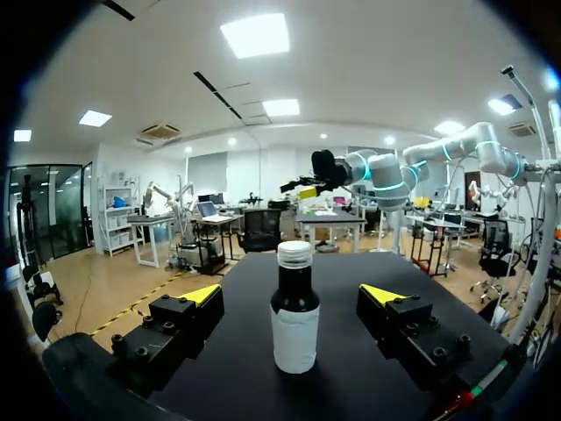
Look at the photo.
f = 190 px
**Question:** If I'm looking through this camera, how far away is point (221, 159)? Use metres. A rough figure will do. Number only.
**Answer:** 4.8

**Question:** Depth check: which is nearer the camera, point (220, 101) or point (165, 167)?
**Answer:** point (220, 101)

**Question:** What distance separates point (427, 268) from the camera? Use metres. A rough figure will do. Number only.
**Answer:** 2.0

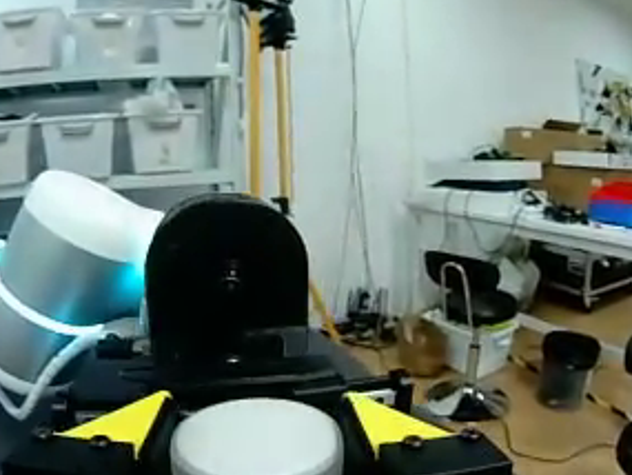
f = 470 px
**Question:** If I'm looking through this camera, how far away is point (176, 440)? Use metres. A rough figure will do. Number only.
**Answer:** 0.1

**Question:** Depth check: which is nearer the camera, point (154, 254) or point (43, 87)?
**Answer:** point (154, 254)

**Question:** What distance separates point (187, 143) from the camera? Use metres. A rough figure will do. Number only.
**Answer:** 1.6

